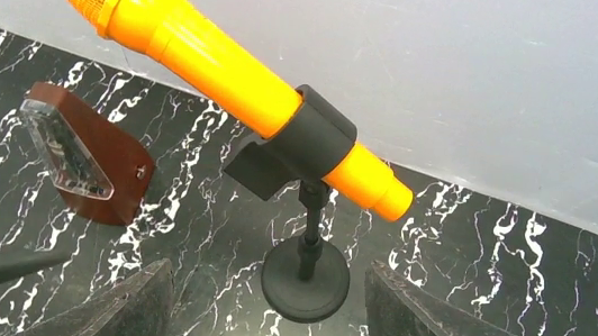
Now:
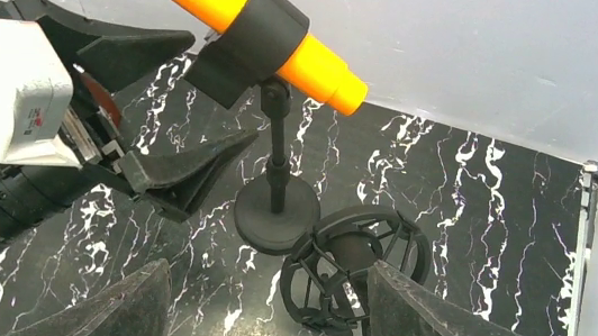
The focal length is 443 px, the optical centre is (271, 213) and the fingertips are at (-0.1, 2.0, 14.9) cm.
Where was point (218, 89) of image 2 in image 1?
[257, 182]
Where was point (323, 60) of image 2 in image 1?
[369, 167]
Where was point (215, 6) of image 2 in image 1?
[261, 114]
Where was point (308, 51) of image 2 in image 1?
[355, 160]
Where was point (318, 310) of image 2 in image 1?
out of view
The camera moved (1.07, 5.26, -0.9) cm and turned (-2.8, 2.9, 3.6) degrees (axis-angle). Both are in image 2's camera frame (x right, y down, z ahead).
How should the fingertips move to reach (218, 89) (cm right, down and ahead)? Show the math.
Same point in image 1: (257, 182)
Lens distortion: small
Corrected for the turn = (257, 182) rotated by (2.8, -2.9, -3.6) degrees = (232, 162)
Shift in y = 162 - 89 = 73 px
Pixels from centre = 162 - 213 = -51 px
Depth = (focal length * move down - pixels from centre * move ahead) / shift = (443 * 5.26 - (-51) * (-0.9)) / 73 = (2330.18 - 45.9) / 73 = 2284.28 / 73 = 31.3 cm
Right of the camera = (x - centre x) * depth / focal length = (218 - 271) * 31.3 / 443 = -3.7 cm
Down from the camera = (y - centre y) * depth / focal length = (89 - 213) * 31.3 / 443 = -8.8 cm
Offset = (right, down, depth) - fingertips = (-3.7, -8.8, 31.3) - (-0.1, 2.0, 14.9) = (-3.6, -10.8, 16.4) cm
Between the fingers? no
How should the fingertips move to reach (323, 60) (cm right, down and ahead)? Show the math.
Same point in image 1: (369, 167)
Lens distortion: small
Corrected for the turn = (369, 167) rotated by (2.8, -2.9, -3.6) degrees = (343, 140)
Shift in y = 140 - 60 = 80 px
Pixels from centre = 140 - 213 = -73 px
Depth = (focal length * move down - pixels from centre * move ahead) / shift = (443 * 5.26 - (-73) * (-0.9)) / 80 = (2330.18 - 65.7) / 80 = 2264.48 / 80 = 28.3 cm
Right of the camera = (x - centre x) * depth / focal length = (323 - 271) * 28.3 / 443 = 3.3 cm
Down from the camera = (y - centre y) * depth / focal length = (60 - 213) * 28.3 / 443 = -9.8 cm
Offset = (right, down, depth) - fingertips = (3.3, -9.8, 28.3) - (-0.1, 2.0, 14.9) = (3.4, -11.8, 13.4) cm
Between the fingers? no
